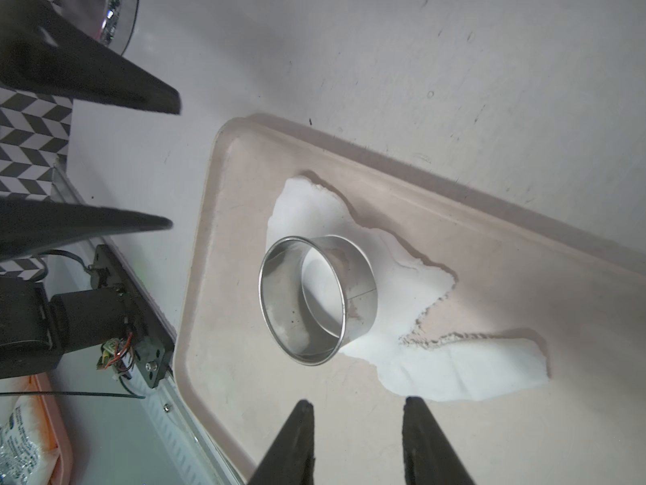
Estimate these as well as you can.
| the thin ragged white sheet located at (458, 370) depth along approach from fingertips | 4.4 cm |
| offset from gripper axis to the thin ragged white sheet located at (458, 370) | right 6.3 cm / down 3.2 cm |
